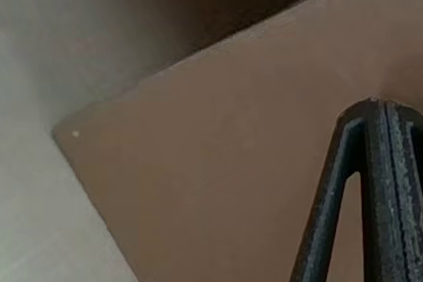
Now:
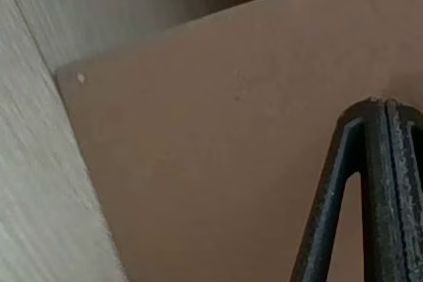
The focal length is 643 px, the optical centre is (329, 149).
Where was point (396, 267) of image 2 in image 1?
on the gripper
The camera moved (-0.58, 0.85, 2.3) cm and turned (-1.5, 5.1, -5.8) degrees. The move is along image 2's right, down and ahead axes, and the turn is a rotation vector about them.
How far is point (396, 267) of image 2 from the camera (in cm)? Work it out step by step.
In image 1: it moves with the camera, so can't triangulate
Estimated depth: about 8.9 cm
